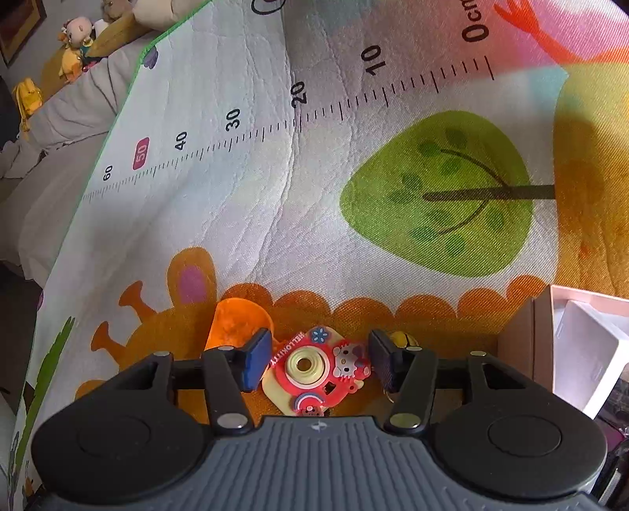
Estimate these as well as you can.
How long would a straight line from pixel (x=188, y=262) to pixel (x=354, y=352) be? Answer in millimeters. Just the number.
155
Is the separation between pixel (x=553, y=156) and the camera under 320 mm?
yes
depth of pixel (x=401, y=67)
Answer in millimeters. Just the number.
204
